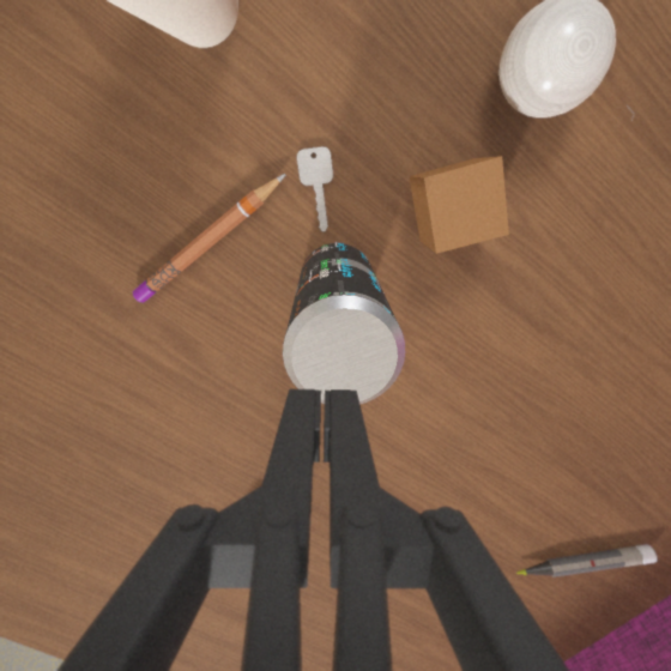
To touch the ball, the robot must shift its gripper 116 mm right, 117 mm up and 131 mm forward.
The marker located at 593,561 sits 434 mm from the gripper's fingertips.
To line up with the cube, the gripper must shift right.
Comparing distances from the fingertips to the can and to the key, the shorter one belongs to the can.
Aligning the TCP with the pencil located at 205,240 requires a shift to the left.
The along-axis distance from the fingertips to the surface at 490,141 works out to 185 mm.
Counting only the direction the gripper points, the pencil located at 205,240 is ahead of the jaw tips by 175 mm.
